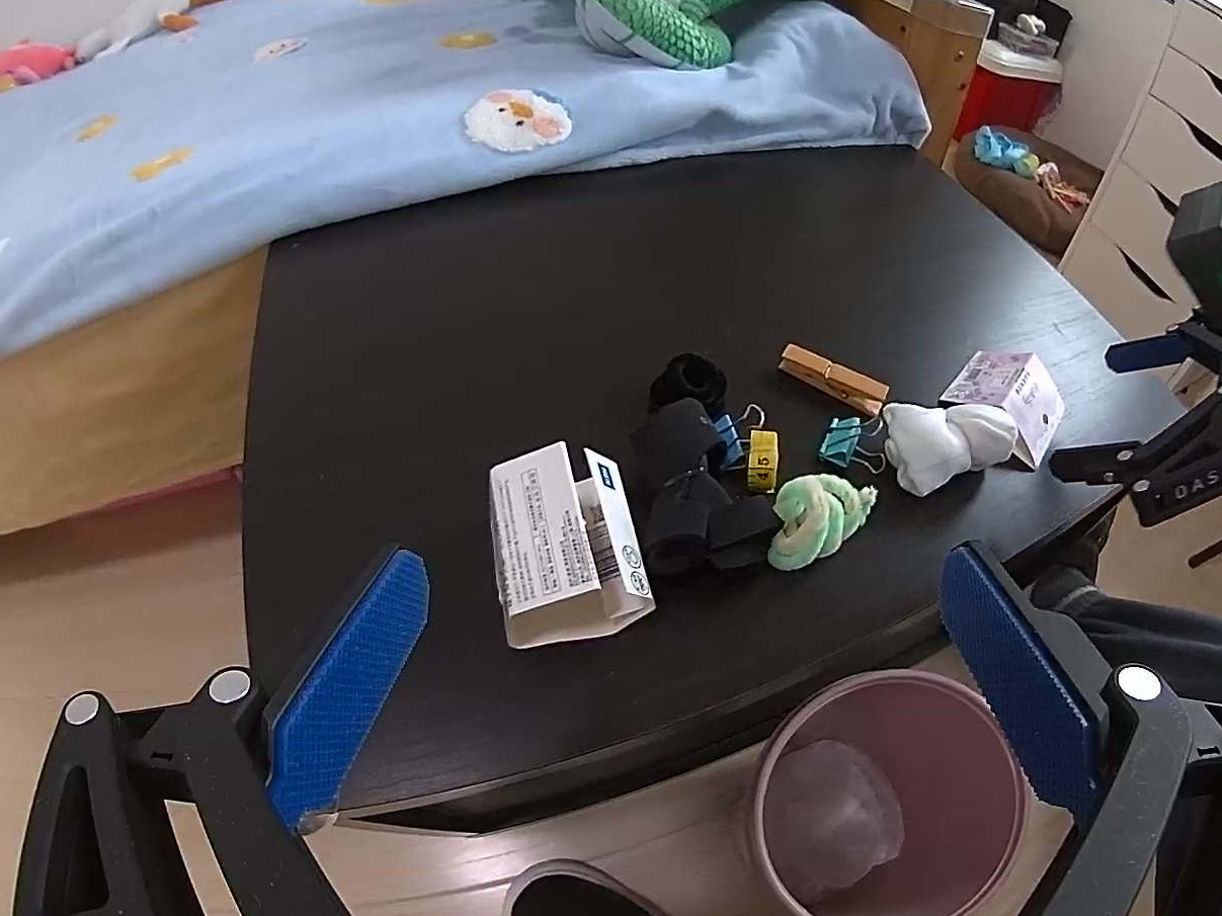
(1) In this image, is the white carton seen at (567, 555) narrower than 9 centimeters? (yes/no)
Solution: Yes.
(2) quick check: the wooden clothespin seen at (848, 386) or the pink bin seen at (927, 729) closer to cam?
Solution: The wooden clothespin.
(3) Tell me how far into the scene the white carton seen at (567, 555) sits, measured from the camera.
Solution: 21.0 centimeters.
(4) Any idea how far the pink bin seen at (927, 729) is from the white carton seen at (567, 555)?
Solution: 39.2 centimeters.
